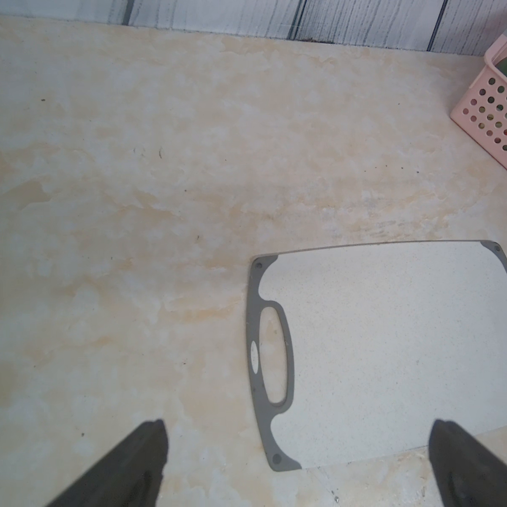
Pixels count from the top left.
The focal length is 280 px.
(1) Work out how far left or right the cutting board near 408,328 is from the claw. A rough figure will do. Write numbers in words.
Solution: one hundred thirty-six millimetres right
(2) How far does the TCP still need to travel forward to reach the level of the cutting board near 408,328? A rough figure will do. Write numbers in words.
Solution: one hundred eighty-six millimetres
